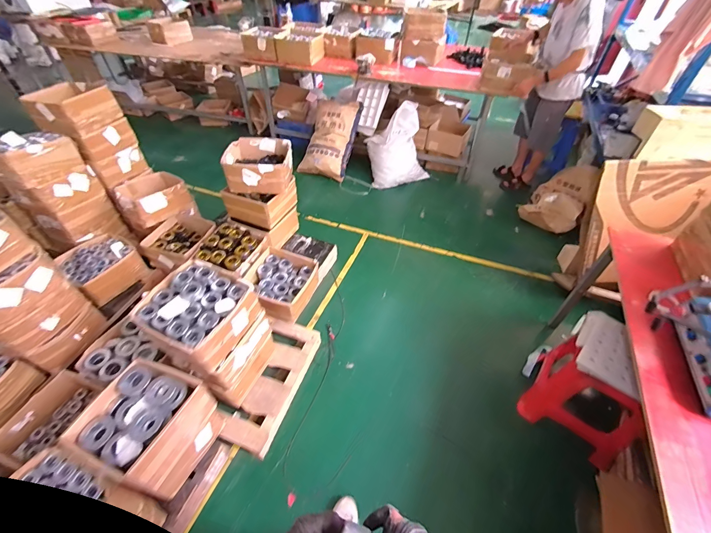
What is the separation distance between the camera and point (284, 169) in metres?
1.677

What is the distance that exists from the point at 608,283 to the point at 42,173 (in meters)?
2.798

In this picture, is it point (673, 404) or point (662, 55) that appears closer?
point (673, 404)

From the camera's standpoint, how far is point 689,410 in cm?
84.9

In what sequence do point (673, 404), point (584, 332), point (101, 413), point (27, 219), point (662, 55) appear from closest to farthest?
point (673, 404) < point (101, 413) < point (584, 332) < point (662, 55) < point (27, 219)

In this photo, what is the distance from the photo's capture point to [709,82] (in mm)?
1697

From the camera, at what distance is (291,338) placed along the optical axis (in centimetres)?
164.0

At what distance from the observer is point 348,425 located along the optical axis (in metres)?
1.446

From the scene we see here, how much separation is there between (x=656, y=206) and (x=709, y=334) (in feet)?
3.198

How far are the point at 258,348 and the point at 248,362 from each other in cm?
8.1

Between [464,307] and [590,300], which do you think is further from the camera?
[464,307]

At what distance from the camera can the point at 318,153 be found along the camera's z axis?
2.747 metres

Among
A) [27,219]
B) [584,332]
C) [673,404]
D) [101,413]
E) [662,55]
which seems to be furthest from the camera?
[27,219]

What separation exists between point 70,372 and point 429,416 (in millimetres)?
1560

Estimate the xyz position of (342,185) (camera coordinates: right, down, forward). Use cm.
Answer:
(-11.6, -70.0, 277.6)

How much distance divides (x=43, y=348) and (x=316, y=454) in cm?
125.9

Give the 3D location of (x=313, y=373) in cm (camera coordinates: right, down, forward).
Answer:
(-21.0, 52.8, 158.7)

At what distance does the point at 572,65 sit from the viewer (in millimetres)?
1833

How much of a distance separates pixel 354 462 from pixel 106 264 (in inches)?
64.13

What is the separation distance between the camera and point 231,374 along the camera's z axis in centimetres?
123.0

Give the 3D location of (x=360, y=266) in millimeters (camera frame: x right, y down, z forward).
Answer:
(35, -2, 2118)

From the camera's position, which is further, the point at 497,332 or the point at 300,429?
the point at 497,332

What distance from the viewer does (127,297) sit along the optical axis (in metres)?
1.788
